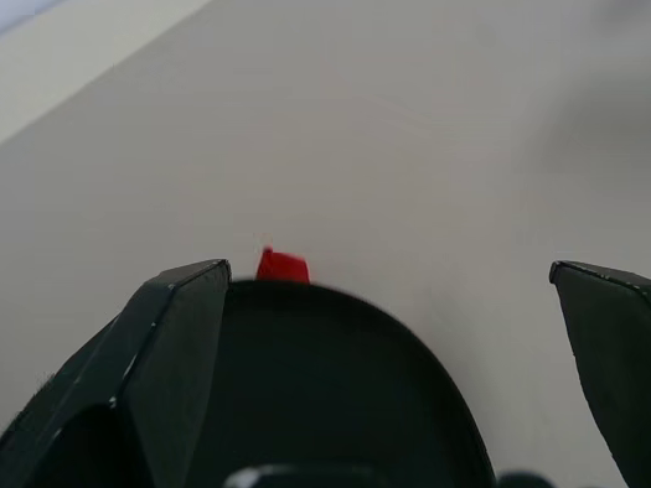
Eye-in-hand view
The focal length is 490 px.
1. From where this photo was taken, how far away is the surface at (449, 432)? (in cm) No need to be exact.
It's roughly 17 centimeters from the lens.
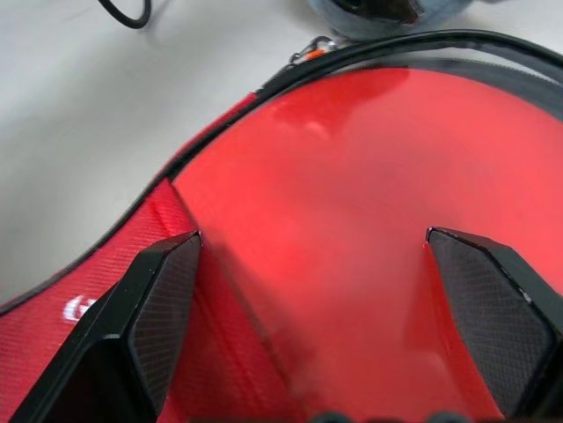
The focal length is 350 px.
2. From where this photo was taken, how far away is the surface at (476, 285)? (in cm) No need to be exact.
It's roughly 8 centimeters from the lens.
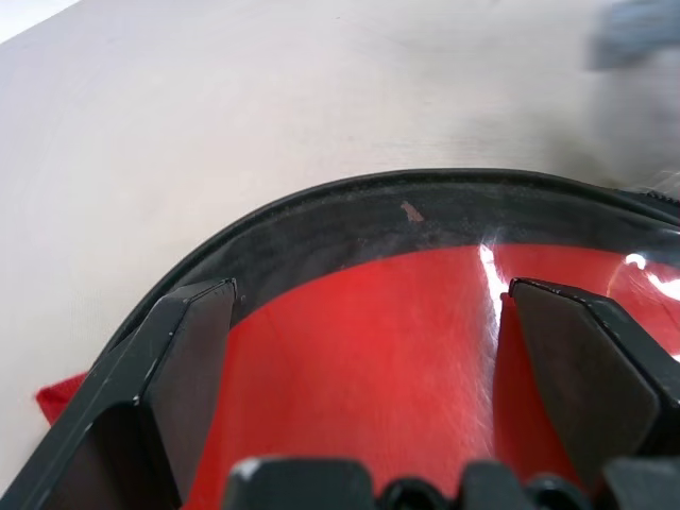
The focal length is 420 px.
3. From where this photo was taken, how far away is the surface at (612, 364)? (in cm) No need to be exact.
It's roughly 7 centimeters from the lens.
